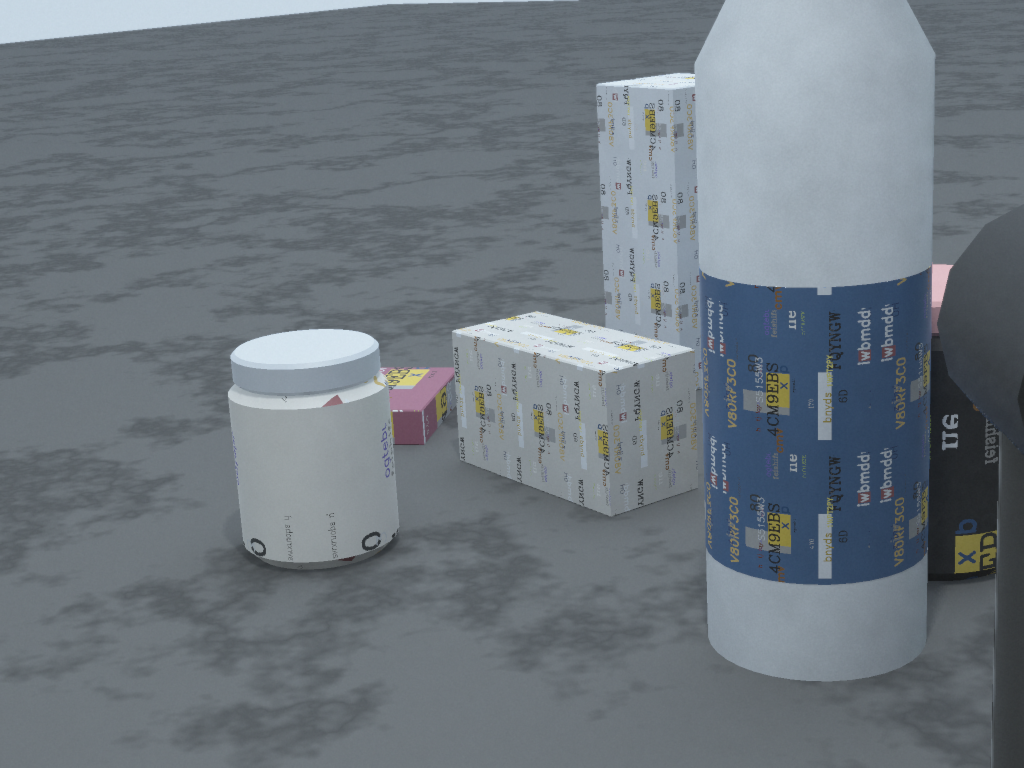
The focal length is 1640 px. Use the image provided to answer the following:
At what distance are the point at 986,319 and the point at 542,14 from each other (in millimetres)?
5228

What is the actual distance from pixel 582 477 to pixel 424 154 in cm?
141.3

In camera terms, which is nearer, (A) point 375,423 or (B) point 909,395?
(B) point 909,395

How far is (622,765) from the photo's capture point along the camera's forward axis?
0.576 m

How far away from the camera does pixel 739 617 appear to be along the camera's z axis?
0.641 metres

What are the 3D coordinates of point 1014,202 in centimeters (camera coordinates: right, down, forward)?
(49.2, -17.8, 160.2)

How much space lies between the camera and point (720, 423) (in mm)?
627

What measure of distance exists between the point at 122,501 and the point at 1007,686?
22.78 inches

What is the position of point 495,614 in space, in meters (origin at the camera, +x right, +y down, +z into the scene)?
(-0.007, 0.100, 0.708)

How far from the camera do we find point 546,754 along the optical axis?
23.07 inches

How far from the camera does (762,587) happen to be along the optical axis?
0.629 metres

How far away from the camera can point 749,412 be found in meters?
0.613

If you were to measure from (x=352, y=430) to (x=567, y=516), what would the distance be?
0.129 meters

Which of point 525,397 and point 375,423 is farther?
point 525,397

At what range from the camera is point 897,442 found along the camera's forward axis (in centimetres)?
61.1

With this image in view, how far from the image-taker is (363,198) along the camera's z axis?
184.9cm

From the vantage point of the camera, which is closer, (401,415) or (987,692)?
(987,692)
